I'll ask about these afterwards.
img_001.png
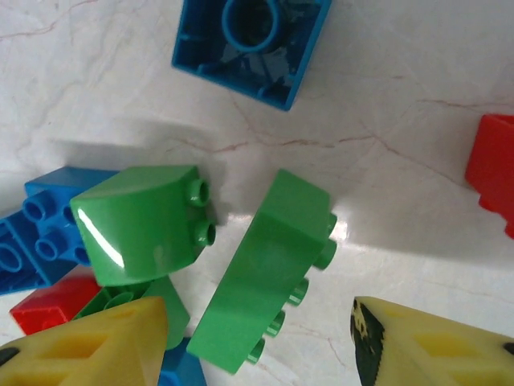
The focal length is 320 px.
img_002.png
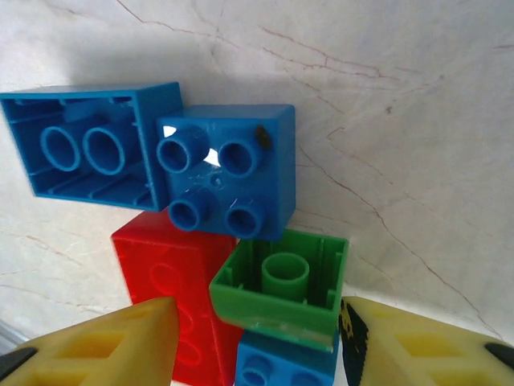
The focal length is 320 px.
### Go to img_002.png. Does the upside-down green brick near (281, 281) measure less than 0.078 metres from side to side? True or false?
True

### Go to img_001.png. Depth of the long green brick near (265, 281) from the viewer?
It's 0.090 metres away.

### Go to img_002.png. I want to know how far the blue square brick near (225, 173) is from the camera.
About 0.077 metres from the camera.

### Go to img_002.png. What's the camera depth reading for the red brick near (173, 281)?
Maybe 0.097 metres.

